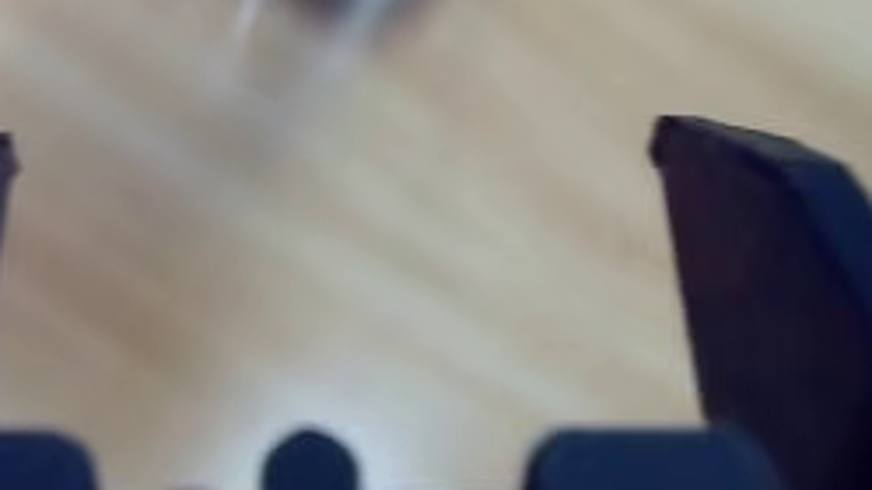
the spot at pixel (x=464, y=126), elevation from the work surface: 0.0 cm
